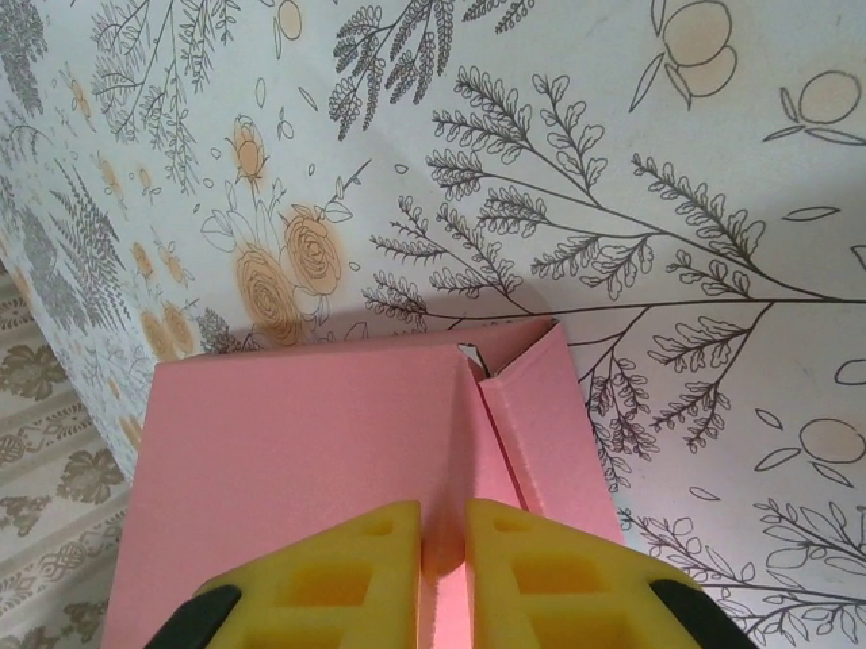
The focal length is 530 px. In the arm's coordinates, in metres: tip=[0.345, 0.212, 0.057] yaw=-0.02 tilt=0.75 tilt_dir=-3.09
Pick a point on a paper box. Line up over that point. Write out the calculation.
Paper box: at (268, 446)
Spot straight below the gripper: (443, 525)
Gap right in the image ~ -0.062 m
Gap up in the image ~ -0.017 m (measured in the arm's xy plane; from this camera angle, the point appears above the landing spot)
Image right, in the arm's axes = (cos(yaw), sin(yaw)) = (cos(-0.02), sin(-0.02)) = (1.000, -0.020)
Image up, in the arm's axes = (-sin(yaw), cos(yaw)) = (0.020, 1.000)
Move = gap right * image right + gap up * image up = -0.062 * (1.000, -0.020) + (-0.017) * (0.020, 1.000) = (-0.062, -0.016) m
New position = tip + move = (0.345, 0.212) + (-0.062, -0.016) = (0.283, 0.196) m
Distance to move = sqrt((-0.062)**2 + (-0.016)**2) = 0.064 m
Lined up already (within 0.02 m)? 0.064 >= 0.02, so no
